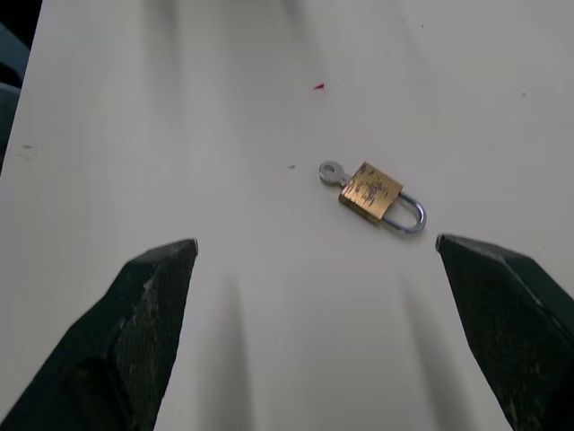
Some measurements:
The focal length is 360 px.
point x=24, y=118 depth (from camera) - 18.4 cm.
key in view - True.
